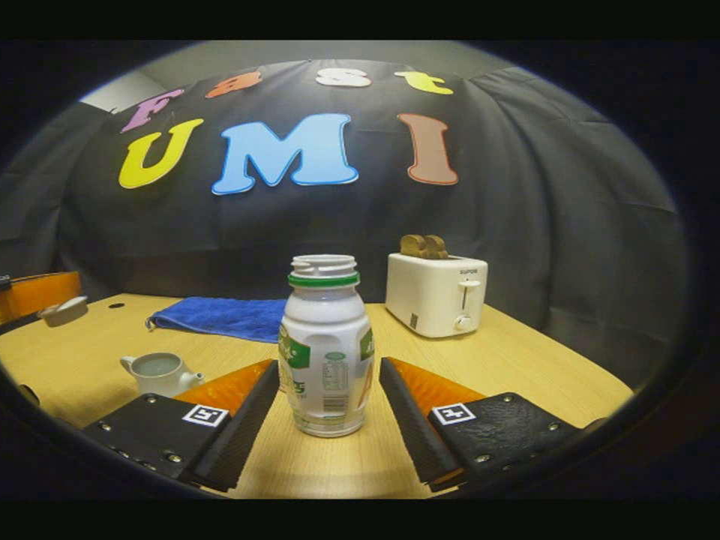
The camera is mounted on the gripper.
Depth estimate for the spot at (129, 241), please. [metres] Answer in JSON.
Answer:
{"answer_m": 0.444}
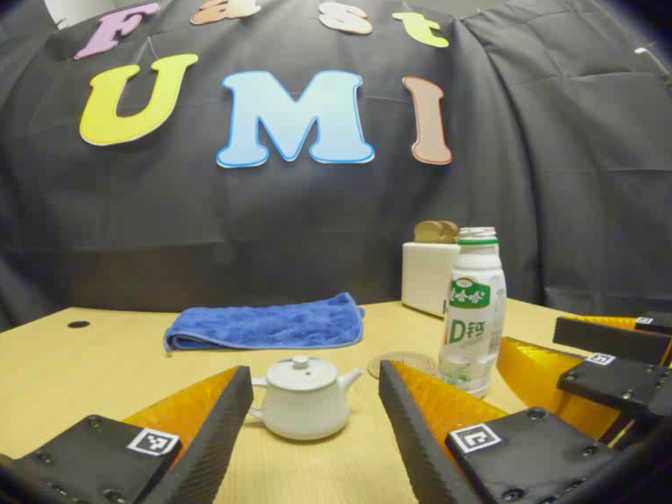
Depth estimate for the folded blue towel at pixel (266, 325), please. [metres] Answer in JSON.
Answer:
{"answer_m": 0.499}
